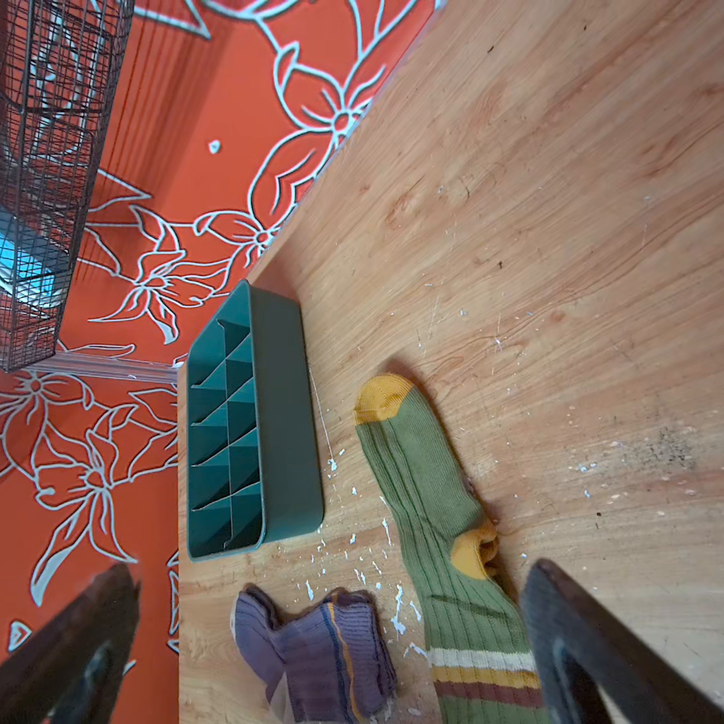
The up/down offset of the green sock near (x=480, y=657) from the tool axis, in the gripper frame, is 22 cm down.
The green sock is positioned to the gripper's right.
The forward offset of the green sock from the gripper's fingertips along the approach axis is 10 cm.
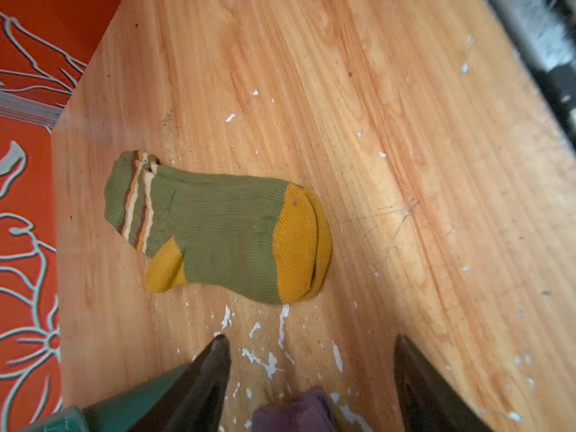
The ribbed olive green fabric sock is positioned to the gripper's left.
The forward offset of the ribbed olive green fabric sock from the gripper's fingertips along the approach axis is 11 cm.
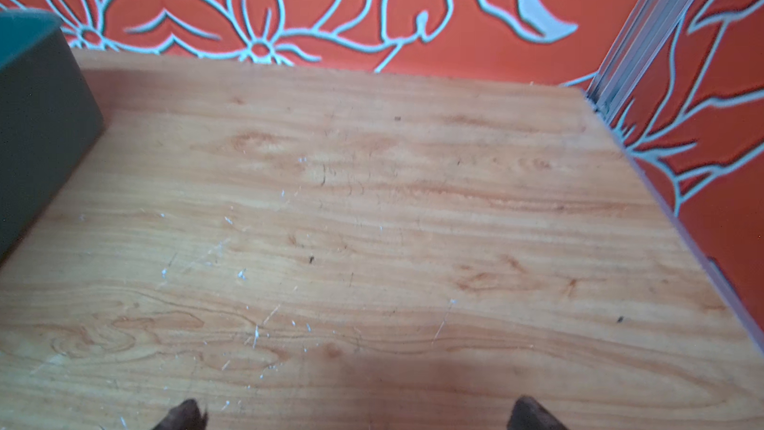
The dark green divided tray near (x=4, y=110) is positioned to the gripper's left.
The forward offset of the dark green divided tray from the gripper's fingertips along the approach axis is 16 cm.
